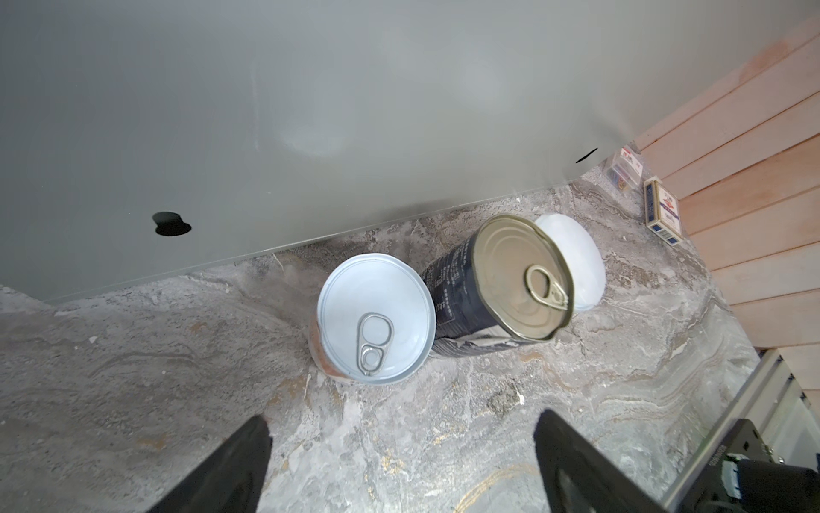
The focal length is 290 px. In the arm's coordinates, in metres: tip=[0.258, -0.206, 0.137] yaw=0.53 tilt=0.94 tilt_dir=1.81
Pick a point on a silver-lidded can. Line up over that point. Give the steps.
Silver-lidded can: pixel (376, 317)
Spot straight below the gripper: (332, 415)
Error right in the image: about 0.011 m
Error up in the image: about 0.051 m
Image right, in the arm's axes = (cos(yaw), sin(yaw)) = (cos(0.53), sin(0.53)) = (0.863, 0.506)
Image up, in the arm's axes = (-sin(yaw), cos(yaw)) = (-0.506, 0.863)
Move = error right * image right + error up * image up = 0.011 * (0.863, 0.506) + 0.051 * (-0.506, 0.863) = (-0.016, 0.050) m
Goal = tip + move = (0.258, -0.206) + (-0.016, 0.050) = (0.242, -0.156) m
Distance to move = sqrt((-0.016)^2 + 0.050^2) = 0.052 m
Lined up before moving (within 0.02 m)? 0.052 >= 0.02, so no
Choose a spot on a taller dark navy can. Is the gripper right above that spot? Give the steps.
Taller dark navy can: pixel (515, 275)
Spot straight below the gripper: (332, 415)
Error right in the image: about 0.081 m
Error up in the image: about 0.069 m
Image right, in the arm's axes = (cos(yaw), sin(yaw)) = (cos(0.53), sin(0.53)) = (0.863, 0.506)
Image up, in the arm's axes = (-sin(yaw), cos(yaw)) = (-0.506, 0.863)
Move = error right * image right + error up * image up = 0.081 * (0.863, 0.506) + 0.069 * (-0.506, 0.863) = (0.035, 0.101) m
Goal = tip + move = (0.258, -0.206) + (0.035, 0.101) = (0.293, -0.105) m
Distance to move = sqrt(0.035^2 + 0.101^2) = 0.107 m
Lined up (within 0.02 m)? 0.107 >= 0.02, so no
